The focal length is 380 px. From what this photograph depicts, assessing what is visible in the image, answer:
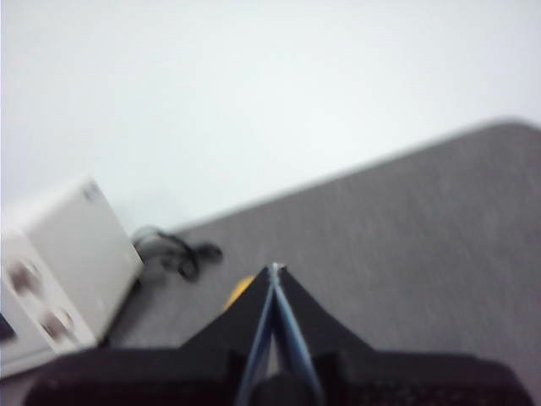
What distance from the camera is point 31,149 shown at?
0.803 metres

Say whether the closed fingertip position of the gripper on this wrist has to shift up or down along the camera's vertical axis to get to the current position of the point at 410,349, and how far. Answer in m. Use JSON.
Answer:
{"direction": "down", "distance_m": 0.114}

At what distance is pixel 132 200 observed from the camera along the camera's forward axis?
33.62 inches

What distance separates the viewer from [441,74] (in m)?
0.731

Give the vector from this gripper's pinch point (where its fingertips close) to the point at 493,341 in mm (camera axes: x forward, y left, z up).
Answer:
(204, -191, -98)

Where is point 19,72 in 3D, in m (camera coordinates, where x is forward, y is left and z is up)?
(0.739, 0.501, 0.251)

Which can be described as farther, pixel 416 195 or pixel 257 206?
pixel 257 206

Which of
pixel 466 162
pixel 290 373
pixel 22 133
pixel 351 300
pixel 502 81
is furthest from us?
pixel 22 133

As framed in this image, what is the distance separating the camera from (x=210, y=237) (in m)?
0.774

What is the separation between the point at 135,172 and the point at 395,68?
571 mm

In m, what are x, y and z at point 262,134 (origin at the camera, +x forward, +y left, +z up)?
(0.784, 0.031, 0.139)

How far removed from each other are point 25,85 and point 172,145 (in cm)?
29.9

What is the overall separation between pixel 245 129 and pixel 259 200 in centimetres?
16.2

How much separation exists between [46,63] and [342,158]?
61.1 centimetres

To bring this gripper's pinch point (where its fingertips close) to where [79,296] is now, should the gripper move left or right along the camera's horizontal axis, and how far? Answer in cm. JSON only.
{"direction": "left", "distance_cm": 26.1}

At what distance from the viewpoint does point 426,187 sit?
2.115 ft

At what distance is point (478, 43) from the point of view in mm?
706

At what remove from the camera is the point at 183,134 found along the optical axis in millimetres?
787

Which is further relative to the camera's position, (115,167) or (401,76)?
(115,167)

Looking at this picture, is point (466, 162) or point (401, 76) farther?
point (401, 76)

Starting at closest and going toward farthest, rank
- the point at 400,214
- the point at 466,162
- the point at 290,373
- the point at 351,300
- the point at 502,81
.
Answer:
the point at 290,373
the point at 351,300
the point at 400,214
the point at 466,162
the point at 502,81

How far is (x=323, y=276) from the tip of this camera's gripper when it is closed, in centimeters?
39.5

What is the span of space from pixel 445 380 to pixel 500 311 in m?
0.372

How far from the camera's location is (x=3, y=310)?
1.591 feet

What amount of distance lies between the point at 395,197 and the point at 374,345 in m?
0.327

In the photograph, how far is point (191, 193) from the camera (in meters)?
0.843

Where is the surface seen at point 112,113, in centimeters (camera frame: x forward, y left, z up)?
(77.1, 33.3, 17.7)
